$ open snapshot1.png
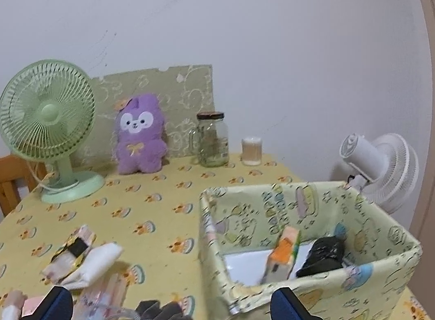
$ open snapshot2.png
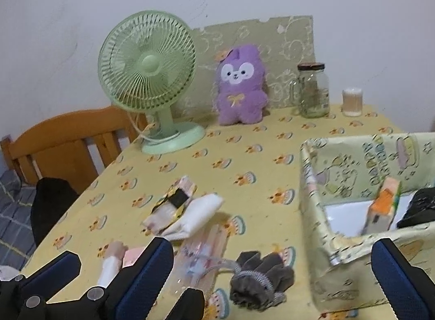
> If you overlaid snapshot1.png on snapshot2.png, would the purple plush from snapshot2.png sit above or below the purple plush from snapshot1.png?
Above.
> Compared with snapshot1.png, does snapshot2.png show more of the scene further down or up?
Down.
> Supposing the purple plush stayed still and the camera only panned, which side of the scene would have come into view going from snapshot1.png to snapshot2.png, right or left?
Left.
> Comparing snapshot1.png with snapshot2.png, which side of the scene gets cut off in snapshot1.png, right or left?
Left.
